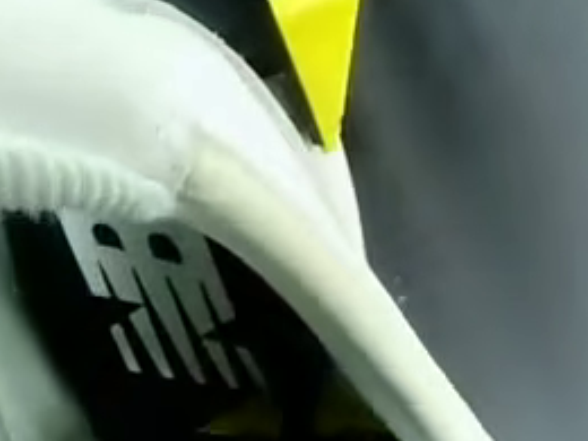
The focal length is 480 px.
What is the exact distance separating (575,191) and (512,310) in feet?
0.14

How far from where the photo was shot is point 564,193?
0.428ft

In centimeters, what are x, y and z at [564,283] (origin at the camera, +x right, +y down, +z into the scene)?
(8.5, 2.1, 13.4)

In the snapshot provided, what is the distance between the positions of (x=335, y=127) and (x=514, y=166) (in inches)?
2.63

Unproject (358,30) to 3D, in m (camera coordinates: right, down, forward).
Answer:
(0.018, -0.053, 0.125)

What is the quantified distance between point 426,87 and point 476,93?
15mm

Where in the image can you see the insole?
(173, 304)

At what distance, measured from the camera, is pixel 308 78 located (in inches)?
3.49

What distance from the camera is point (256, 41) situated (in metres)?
0.12

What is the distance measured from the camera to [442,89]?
0.417 feet

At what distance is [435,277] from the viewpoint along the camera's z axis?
5.24 inches

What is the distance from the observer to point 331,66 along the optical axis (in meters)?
0.09

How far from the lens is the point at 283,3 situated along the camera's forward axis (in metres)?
0.08

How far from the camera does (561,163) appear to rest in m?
0.13

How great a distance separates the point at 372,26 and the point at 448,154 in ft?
0.14
